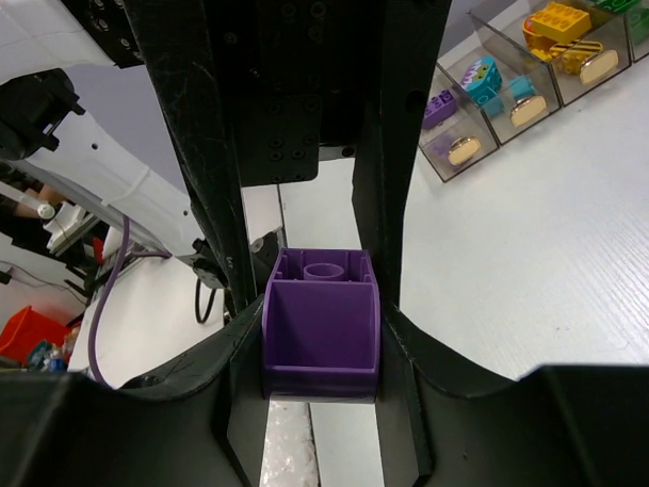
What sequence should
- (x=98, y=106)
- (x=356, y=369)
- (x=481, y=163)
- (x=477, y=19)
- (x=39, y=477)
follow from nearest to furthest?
1. (x=39, y=477)
2. (x=356, y=369)
3. (x=481, y=163)
4. (x=477, y=19)
5. (x=98, y=106)

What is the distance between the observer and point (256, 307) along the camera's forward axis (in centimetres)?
12.7

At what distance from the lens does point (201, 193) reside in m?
0.14

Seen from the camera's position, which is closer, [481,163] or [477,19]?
[481,163]

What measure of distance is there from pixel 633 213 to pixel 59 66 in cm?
48.1

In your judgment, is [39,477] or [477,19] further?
[477,19]

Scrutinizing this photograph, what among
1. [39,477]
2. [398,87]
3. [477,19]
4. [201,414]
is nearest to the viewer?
[39,477]

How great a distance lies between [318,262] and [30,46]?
0.903 feet

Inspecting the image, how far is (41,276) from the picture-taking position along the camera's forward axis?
2538 millimetres

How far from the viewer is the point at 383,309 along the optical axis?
123mm

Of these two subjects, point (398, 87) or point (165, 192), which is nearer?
point (398, 87)

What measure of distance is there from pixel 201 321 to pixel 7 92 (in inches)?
16.09

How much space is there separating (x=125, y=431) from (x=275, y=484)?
0.45 meters

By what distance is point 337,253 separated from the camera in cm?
15.5

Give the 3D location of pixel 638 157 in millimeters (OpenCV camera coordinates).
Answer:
(298, -82, 395)

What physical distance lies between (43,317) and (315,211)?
2697mm

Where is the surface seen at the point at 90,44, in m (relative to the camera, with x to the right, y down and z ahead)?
(-0.146, -0.124, 0.257)

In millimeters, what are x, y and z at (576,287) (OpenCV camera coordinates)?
(219, 38, 365)

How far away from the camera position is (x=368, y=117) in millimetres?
158

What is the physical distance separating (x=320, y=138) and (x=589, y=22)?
46.7 centimetres

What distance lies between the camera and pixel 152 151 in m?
0.76

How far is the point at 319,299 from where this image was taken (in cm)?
12.1

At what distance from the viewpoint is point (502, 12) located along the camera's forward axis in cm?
65.6
